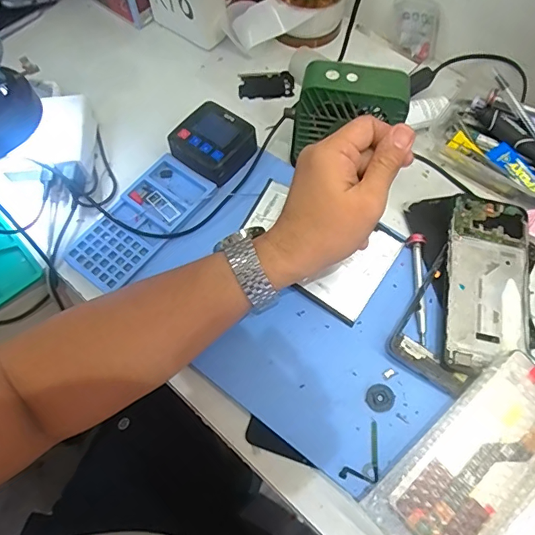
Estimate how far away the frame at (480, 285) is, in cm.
40.8
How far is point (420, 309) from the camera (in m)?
0.408
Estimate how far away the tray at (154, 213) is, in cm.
45.2
